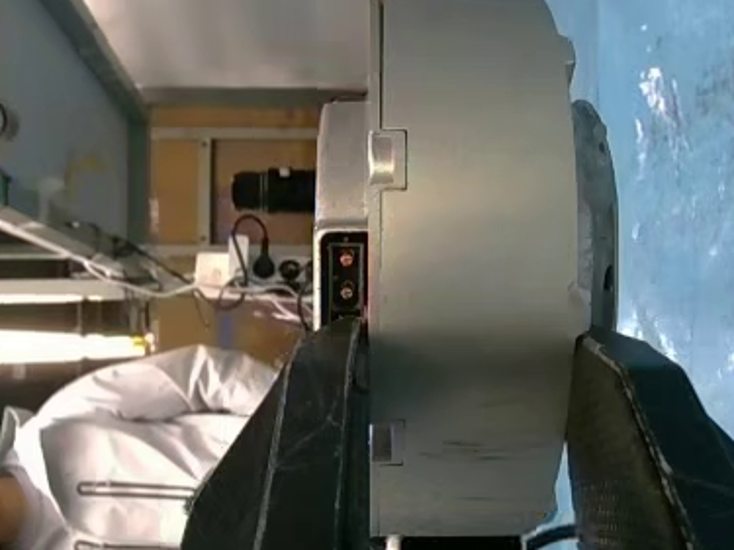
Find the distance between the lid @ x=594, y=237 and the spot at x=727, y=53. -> 8.4 in
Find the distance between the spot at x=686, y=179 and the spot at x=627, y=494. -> 10.1 in
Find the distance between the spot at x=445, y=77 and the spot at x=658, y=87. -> 10.4 in
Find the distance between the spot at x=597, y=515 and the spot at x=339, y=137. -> 2.3 in
